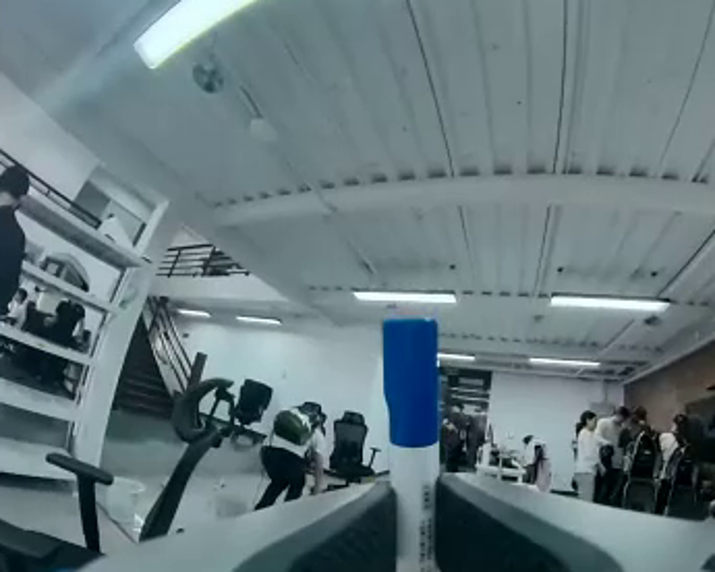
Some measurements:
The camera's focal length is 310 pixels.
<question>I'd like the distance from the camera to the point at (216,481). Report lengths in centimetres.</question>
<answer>305.0</answer>
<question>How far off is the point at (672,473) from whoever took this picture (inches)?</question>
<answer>71.8</answer>
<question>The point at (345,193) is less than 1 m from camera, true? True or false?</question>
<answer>False</answer>
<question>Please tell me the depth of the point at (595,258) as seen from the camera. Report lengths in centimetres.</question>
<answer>249.6</answer>
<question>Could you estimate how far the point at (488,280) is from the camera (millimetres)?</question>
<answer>3428</answer>
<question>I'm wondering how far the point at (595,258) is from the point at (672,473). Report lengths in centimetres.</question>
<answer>238.4</answer>
